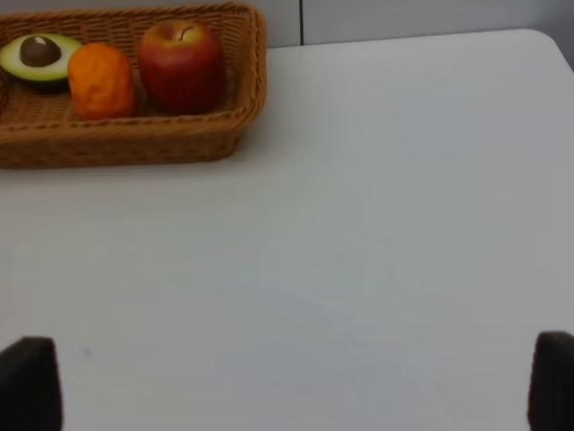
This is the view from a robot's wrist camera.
Point column 136, row 416 lies at roughly 38.6 cm from the camera.
Relative to the camera, point column 389, row 268 sits at a depth of 45.8 cm.
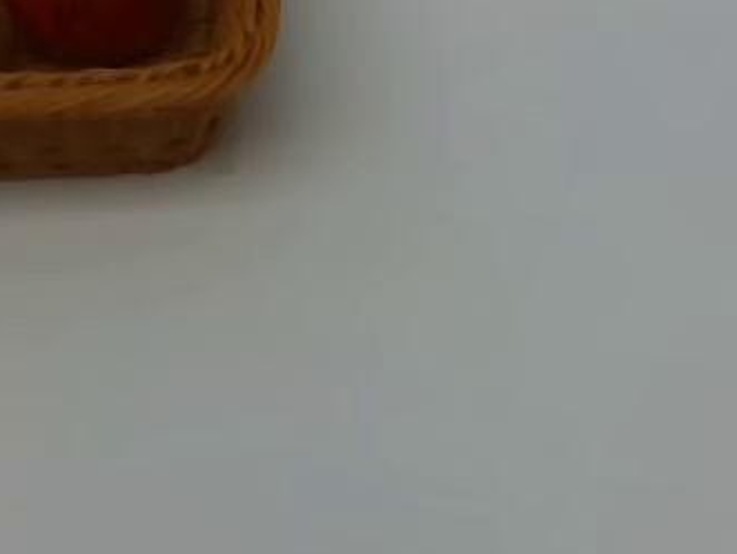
Point column 234, row 495 lies at roughly 43.9 cm from the camera.
Relative to the camera, point column 675, row 58 sits at a depth of 59.4 cm.
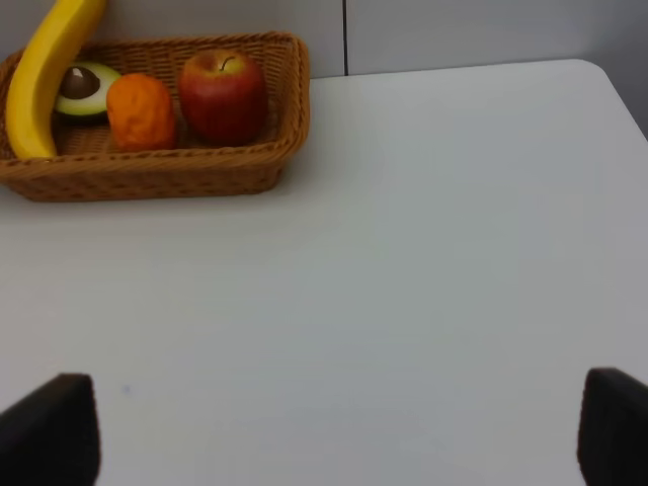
Point column 617, row 22 lies at roughly 64.5 cm from the camera.
Relative to the camera, point column 565, row 20 sits at a depth of 63.9 cm.
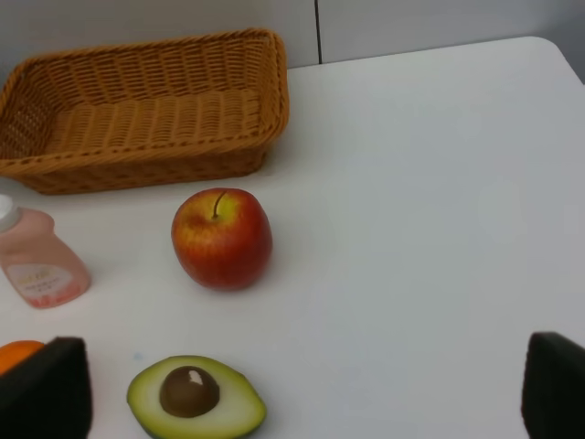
Point column 175, row 233 lies at roughly 42.3 cm from the camera.
Relative to the camera, point column 122, row 198 sits at a depth of 54.9 cm.
